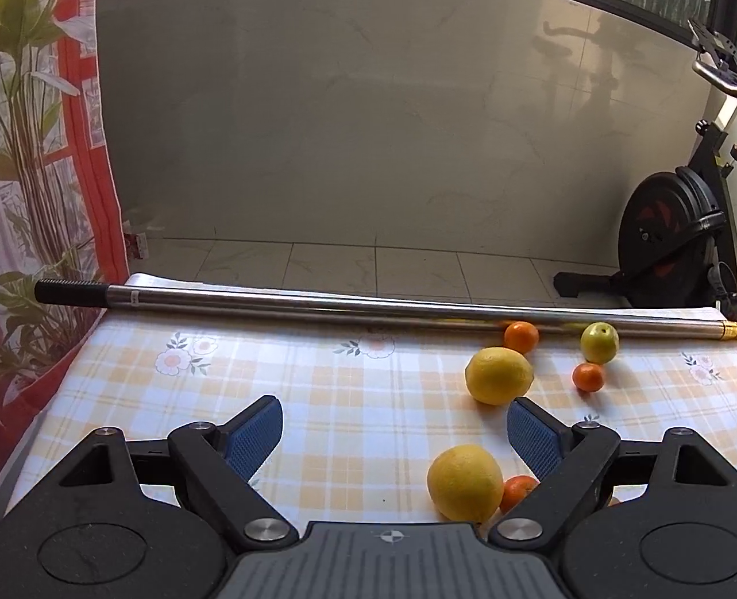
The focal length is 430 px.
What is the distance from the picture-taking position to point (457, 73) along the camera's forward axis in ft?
3.857

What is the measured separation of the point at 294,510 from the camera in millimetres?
297

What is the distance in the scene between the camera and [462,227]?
149.7 centimetres

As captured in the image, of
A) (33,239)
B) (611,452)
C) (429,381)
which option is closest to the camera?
(611,452)

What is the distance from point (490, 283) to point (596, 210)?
0.528 metres

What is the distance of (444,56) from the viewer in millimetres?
1143

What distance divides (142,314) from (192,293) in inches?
2.78

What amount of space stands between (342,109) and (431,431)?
3.734ft

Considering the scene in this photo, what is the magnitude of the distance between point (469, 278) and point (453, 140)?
46.8 centimetres

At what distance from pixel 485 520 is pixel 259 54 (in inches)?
51.92

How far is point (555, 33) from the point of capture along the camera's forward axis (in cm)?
106.9

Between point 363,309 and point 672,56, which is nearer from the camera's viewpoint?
point 363,309

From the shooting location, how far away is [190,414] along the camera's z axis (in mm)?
357

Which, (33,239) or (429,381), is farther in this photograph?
(33,239)

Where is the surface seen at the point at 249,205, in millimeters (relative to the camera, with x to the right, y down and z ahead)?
(-418, -326, 1440)

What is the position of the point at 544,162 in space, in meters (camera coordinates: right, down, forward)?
(0.599, -0.472, 1.340)

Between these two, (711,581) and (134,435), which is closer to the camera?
(711,581)

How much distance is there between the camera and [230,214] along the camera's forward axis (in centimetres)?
145.9

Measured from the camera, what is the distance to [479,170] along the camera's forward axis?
4.492 feet

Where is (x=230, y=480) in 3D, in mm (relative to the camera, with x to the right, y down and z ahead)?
(-27, 35, 76)

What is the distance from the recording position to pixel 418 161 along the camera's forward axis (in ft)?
4.439

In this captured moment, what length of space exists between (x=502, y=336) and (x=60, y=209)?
2.557 ft

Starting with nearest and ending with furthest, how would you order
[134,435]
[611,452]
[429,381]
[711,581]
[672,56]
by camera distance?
[711,581], [611,452], [134,435], [429,381], [672,56]
